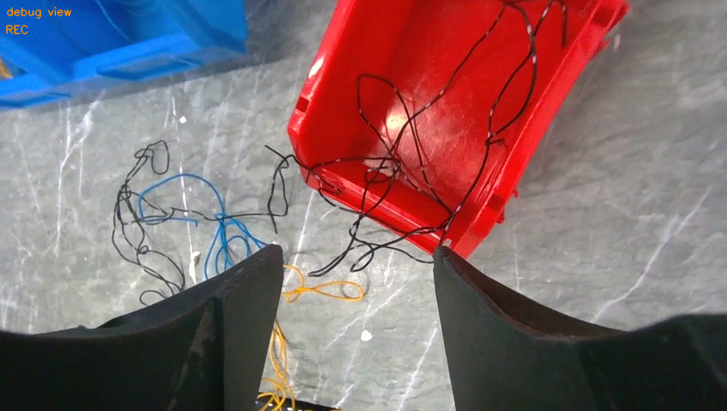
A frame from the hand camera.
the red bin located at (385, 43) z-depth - 9 inches.
